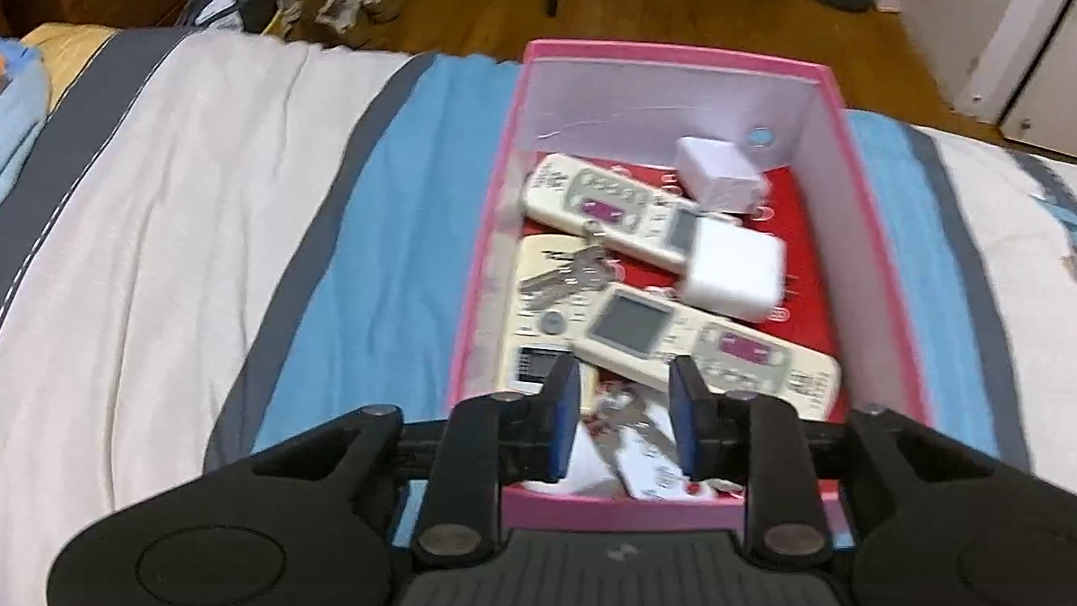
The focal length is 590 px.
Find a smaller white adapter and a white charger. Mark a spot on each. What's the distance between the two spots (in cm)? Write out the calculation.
Smaller white adapter: pixel (718, 173), depth ≈ 38.5 cm
White charger: pixel (734, 271), depth ≈ 33.0 cm
Offset in the image plane ≈ 6.1 cm
Depth offset = 38.5 - 33.0 = 5.5 cm
Total distance = √(offset in the image plane² + depth offset²) = √(6.1² + 5.5²) = 8.2 cm
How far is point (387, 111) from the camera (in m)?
0.474
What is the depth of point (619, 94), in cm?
40.5
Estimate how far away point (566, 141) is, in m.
0.423
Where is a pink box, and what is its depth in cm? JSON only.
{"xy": [878, 251], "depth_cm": 29.0}
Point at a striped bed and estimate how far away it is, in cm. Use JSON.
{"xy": [219, 189], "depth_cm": 40.3}
